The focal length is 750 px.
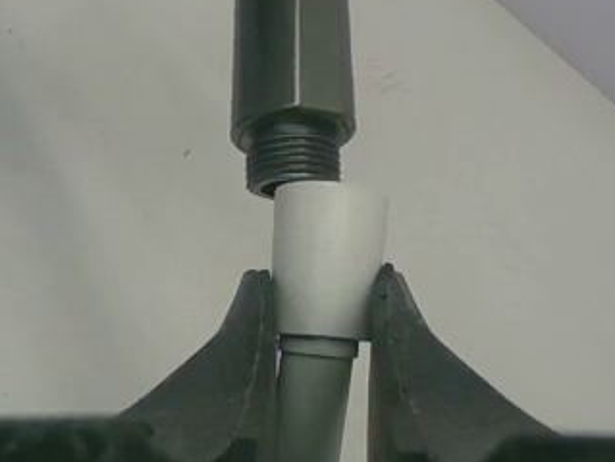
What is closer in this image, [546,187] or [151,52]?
[151,52]

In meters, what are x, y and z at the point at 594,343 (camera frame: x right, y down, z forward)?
(0.180, 0.070, 0.462)

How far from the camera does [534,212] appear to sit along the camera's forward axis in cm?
53.4

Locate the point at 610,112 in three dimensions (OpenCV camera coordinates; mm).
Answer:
(282, -112, 677)

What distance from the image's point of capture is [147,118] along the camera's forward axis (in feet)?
1.51

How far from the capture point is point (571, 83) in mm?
690

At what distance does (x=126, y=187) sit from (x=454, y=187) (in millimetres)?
228

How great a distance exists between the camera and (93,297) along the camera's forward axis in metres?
0.37

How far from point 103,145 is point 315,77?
0.997 feet

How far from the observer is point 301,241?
0.14 m

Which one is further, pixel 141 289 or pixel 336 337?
pixel 141 289

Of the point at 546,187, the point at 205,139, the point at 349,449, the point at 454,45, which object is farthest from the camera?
the point at 454,45

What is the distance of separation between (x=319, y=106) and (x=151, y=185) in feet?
0.94

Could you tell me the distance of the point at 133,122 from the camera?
0.46m

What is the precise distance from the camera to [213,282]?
1.302 ft

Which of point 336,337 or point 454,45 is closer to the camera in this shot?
point 336,337

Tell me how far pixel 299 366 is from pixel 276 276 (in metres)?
0.02

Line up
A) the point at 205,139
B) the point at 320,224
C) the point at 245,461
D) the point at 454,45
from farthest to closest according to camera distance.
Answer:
the point at 454,45
the point at 205,139
the point at 320,224
the point at 245,461

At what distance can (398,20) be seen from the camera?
0.66 m

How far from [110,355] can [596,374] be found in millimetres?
282

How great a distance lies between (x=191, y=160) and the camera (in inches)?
17.75

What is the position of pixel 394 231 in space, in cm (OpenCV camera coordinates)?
(5.5, -0.1, 46.9)

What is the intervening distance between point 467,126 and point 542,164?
0.07 m
